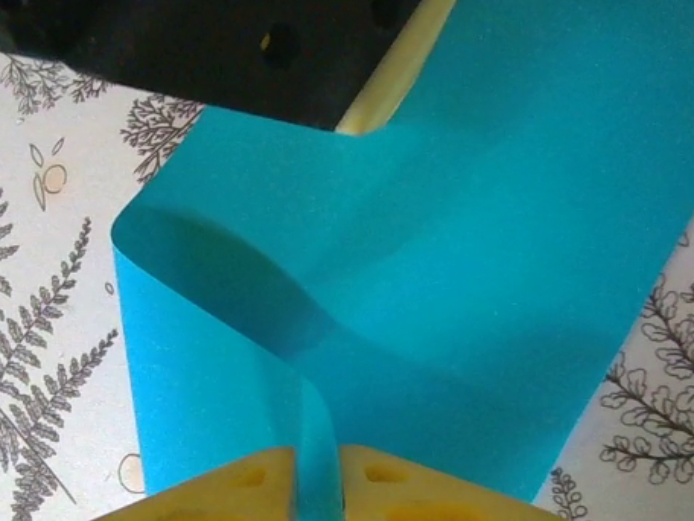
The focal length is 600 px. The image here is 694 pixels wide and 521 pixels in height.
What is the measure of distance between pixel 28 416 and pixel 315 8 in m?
0.11

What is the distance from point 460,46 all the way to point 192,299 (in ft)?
0.25

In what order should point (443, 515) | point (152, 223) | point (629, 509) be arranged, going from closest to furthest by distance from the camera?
point (443, 515) < point (629, 509) < point (152, 223)

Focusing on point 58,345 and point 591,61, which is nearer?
point 591,61

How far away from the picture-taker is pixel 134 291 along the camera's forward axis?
5.06 inches

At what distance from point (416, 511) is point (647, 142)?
0.08 meters

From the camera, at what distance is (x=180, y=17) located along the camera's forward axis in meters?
0.06

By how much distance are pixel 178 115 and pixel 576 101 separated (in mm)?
86

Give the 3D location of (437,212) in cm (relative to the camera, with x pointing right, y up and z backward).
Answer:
(1.7, 0.9, -11.6)

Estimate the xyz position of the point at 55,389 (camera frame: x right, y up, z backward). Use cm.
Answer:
(-6.7, -2.9, -13.2)

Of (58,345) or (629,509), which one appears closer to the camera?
(629,509)

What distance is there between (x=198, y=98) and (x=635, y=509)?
0.09 metres

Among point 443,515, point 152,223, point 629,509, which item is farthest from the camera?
point 152,223

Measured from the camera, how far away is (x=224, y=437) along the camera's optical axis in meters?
0.12

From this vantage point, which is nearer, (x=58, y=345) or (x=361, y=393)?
(x=361, y=393)

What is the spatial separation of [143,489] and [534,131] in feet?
0.35

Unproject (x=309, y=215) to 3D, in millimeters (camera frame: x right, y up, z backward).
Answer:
(-8, 9, -122)

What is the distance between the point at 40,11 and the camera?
0.06 metres

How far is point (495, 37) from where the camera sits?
0.390 ft

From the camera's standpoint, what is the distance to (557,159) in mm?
112

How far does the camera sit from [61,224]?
0.458ft

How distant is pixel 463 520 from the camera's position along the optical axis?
0.07 metres

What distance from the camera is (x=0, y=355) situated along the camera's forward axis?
0.14 metres
